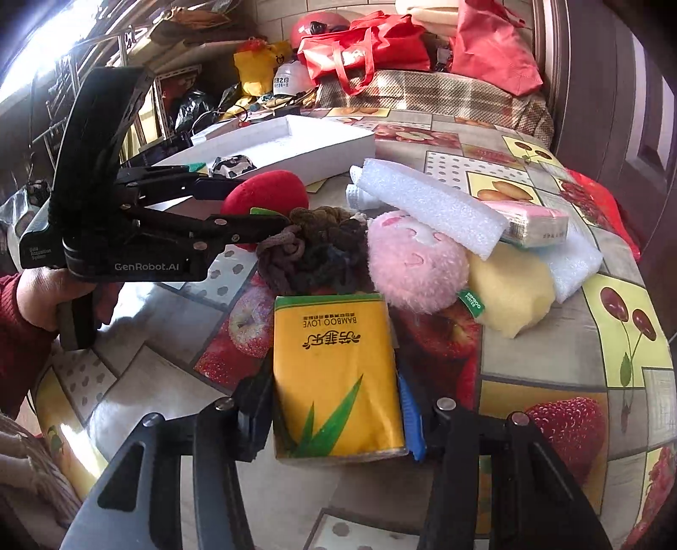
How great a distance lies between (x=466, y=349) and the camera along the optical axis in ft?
0.427

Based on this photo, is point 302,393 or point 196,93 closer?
point 302,393

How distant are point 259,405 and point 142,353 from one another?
0.129 metres

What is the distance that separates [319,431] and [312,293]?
9.1 cm

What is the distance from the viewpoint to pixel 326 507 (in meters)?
0.083

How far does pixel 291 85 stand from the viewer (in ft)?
2.499

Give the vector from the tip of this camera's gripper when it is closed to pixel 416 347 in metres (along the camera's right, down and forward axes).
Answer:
(0.043, -0.004, 0.006)

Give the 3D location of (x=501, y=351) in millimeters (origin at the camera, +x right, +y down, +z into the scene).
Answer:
(96, 37, 125)

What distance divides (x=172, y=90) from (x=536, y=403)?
4.965 feet

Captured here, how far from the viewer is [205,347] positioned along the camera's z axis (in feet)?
0.481

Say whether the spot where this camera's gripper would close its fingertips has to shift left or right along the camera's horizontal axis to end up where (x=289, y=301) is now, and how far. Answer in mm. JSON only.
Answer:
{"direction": "left", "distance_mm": 22}

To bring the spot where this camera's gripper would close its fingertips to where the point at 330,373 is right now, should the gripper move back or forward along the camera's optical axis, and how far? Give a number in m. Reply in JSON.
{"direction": "back", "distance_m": 0.034}

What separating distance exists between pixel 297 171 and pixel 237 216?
0.137 m

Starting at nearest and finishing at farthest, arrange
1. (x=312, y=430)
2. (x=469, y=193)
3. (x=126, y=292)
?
(x=312, y=430) → (x=126, y=292) → (x=469, y=193)

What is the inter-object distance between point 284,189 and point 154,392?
0.161 m

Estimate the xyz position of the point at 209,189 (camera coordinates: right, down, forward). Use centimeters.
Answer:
(-9.9, -7.7, 17.8)

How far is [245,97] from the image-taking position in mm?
860

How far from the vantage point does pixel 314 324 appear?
0.108 metres

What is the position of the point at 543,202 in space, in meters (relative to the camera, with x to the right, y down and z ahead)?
(0.255, -0.104, 0.232)

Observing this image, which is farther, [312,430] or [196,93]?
[196,93]

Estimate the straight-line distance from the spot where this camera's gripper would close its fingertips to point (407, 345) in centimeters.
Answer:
4.0

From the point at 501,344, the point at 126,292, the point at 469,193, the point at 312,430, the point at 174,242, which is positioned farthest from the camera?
the point at 469,193

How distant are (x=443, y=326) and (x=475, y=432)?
86mm

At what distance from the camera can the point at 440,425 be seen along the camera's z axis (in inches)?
2.73

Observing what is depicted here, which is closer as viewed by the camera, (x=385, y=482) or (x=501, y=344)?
(x=385, y=482)

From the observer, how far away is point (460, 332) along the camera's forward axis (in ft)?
0.452

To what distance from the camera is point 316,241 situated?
15.9 centimetres
